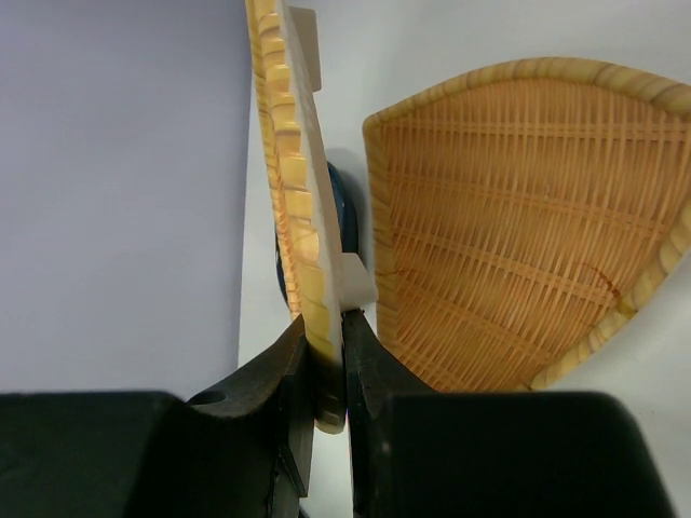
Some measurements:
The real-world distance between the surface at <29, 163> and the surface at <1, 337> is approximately 23.2 cm.
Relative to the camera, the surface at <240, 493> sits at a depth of 5.4 cm.
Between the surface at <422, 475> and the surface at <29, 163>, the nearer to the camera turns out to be the surface at <422, 475>.
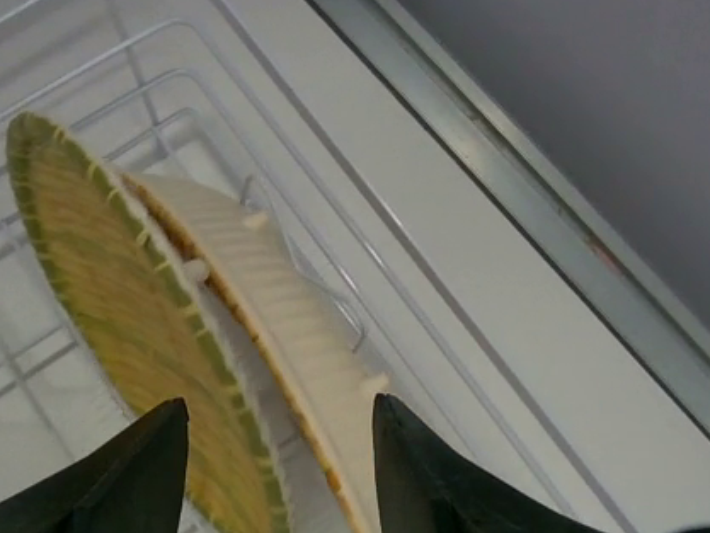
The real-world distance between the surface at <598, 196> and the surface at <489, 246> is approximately 7.6 cm.
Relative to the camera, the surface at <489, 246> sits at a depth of 37.2 cm.
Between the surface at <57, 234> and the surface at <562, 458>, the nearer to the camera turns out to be the surface at <57, 234>.
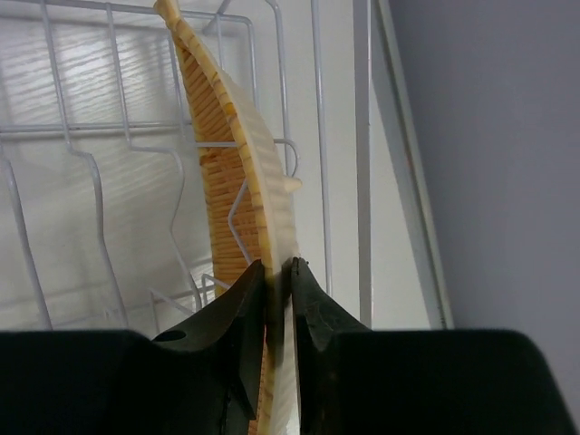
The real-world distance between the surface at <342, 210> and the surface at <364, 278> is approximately 7.4 cm.
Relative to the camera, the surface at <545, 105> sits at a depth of 26.7 cm.
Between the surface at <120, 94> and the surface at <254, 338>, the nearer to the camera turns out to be the surface at <254, 338>.
